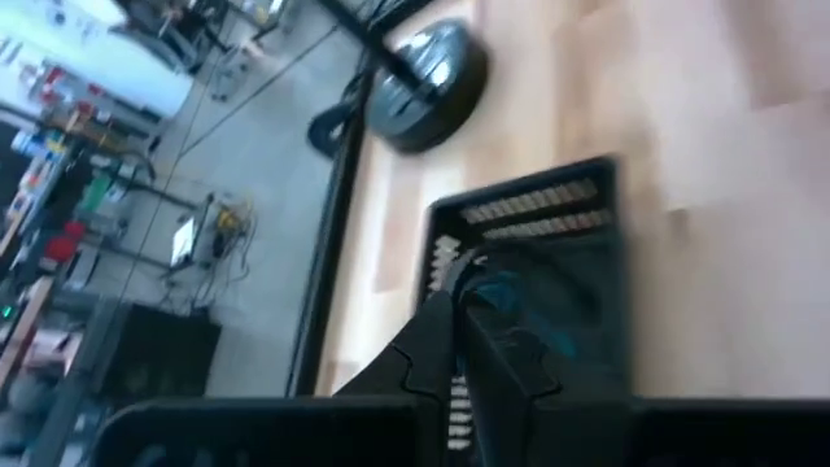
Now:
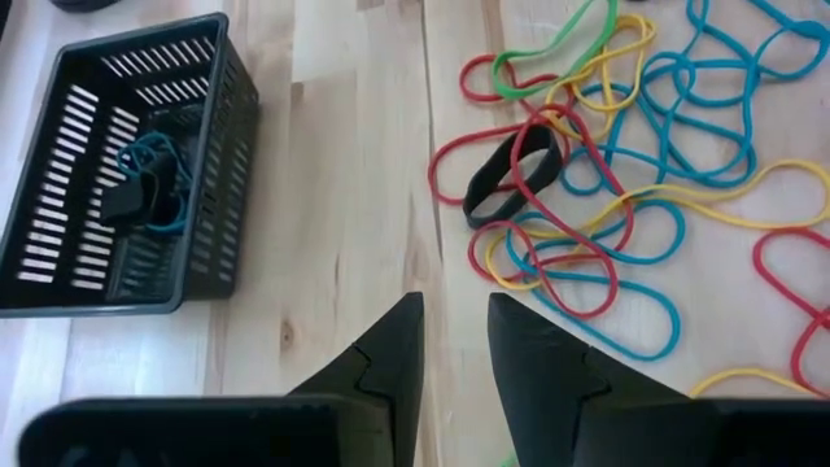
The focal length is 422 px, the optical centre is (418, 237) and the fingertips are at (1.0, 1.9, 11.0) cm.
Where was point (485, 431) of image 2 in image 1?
out of view
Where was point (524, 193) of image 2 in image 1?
out of view
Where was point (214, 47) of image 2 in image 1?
[597, 187]
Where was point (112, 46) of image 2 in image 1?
[484, 196]
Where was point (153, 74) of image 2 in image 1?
[518, 215]
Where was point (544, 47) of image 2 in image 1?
out of view
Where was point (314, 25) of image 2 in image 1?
[686, 139]
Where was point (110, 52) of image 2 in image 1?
[481, 201]
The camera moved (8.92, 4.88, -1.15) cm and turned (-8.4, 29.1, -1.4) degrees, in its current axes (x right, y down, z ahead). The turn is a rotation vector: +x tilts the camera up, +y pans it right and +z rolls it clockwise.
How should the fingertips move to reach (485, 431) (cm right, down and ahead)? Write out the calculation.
In image 1: out of view, so can't triangulate
Estimated depth ≈ 18.1 cm
Right of the camera = (x - centre x) × depth / focal length = (485 - 418) × 18.1 / 422 = 2.9 cm
Down from the camera = (y - centre y) × depth / focal length = (431 - 237) × 18.1 / 422 = 8.3 cm
From the fingertips = (right, down, depth) - fingertips = (2.9, 8.3, 18.1) - (1.0, 1.9, 11.0) = (1.9, 6.4, 7.1) cm
If I closed now, would that point be between the fingertips? no
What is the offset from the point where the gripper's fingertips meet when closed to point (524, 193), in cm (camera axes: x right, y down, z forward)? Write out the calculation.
In image 1: out of view, so can't triangulate
Estimated depth ≈ 18.3 cm
Right of the camera = (x - centre x) × depth / focal length = (524 - 418) × 18.3 / 422 = 4.6 cm
Down from the camera = (y - centre y) × depth / focal length = (193 - 237) × 18.3 / 422 = -1.9 cm
From the fingertips = (right, down, depth) - fingertips = (4.6, -1.9, 18.3) - (1.0, 1.9, 11.0) = (3.6, -3.8, 7.3) cm
If I closed now, would that point be between the fingertips? no
